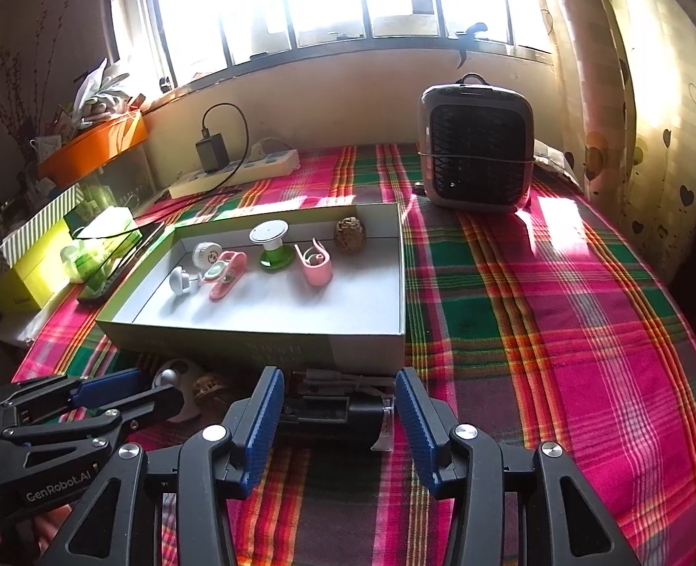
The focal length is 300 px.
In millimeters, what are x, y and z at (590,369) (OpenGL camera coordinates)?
(156, -52, -140)

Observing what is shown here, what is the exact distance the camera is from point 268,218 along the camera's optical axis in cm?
27.1

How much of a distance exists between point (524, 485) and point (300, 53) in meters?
0.624

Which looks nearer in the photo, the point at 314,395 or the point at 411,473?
the point at 411,473

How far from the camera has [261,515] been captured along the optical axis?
109 mm

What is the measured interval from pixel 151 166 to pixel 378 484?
29.76 inches

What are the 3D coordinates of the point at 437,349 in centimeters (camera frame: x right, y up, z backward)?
(5.4, -4.0, -17.4)

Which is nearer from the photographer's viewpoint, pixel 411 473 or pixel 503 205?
pixel 411 473

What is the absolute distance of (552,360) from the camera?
153 mm

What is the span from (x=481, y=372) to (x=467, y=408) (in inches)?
0.97

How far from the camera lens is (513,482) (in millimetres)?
60

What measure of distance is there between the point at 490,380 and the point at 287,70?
0.579m

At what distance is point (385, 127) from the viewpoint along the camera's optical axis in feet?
1.687

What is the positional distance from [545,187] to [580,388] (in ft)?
1.043

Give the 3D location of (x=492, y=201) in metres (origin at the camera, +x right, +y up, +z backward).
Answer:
(0.145, 0.082, -0.270)

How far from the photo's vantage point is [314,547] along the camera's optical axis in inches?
3.77

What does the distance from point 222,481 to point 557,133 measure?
27.70 inches

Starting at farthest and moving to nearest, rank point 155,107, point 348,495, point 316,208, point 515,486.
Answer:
point 155,107, point 316,208, point 348,495, point 515,486

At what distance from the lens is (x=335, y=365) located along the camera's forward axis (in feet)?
0.525

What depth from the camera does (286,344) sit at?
0.154 m

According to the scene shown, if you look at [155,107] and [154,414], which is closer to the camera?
[154,414]

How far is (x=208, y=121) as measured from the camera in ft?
1.693

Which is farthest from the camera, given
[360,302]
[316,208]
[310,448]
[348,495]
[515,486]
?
[316,208]
